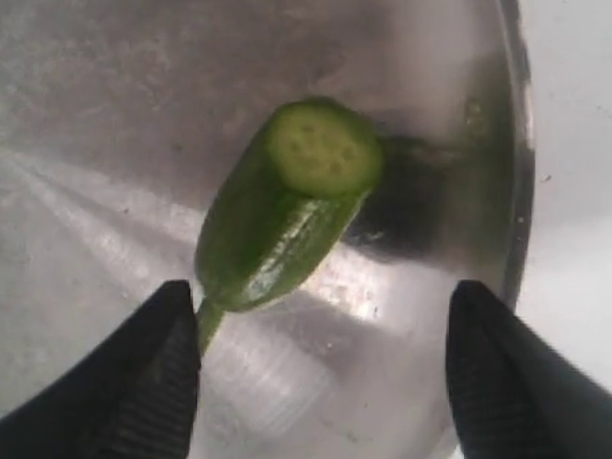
The horizontal and vertical correction to target the green chilli @ x=290, y=202 is 0.006 m to the left and 0.014 m up.
Depth-wise, along the approach, the green chilli @ x=290, y=202 lies in front of the fingers by 0.022 m.
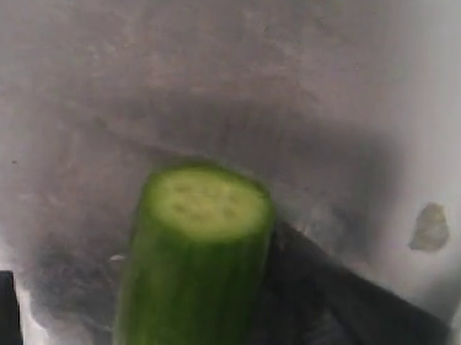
The horizontal and vertical correction to target the small pale fleck @ x=430, y=227 is 0.050 m to the right and 0.019 m up.
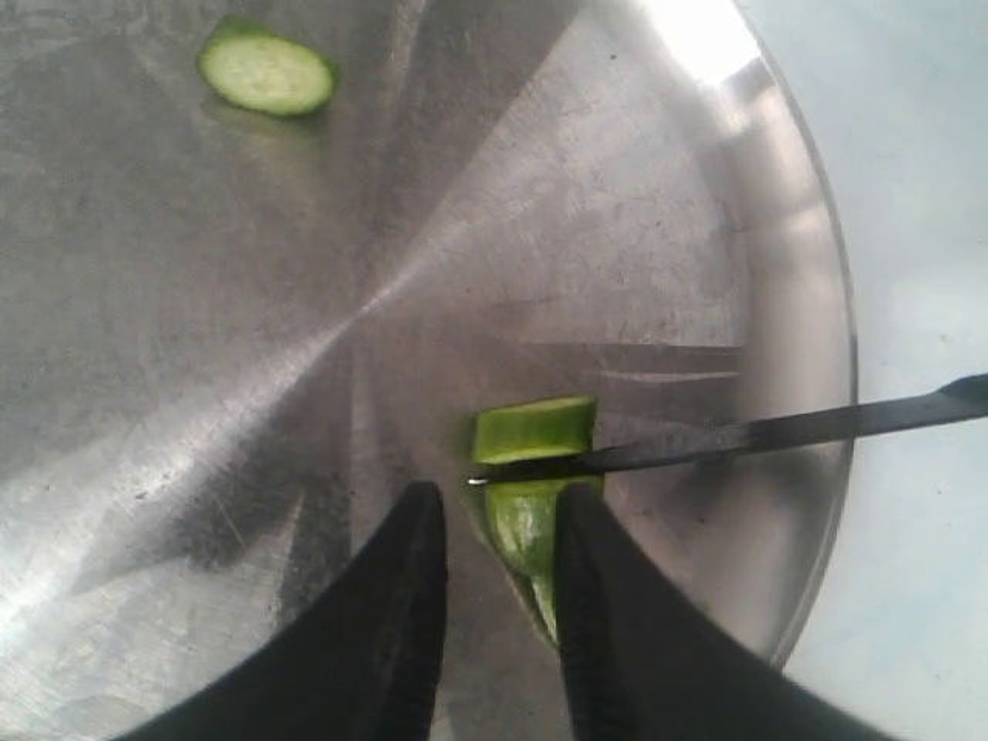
The horizontal and vertical correction to target the round slice @ x=264, y=70 is 0.049 m to the left and 0.068 m up.
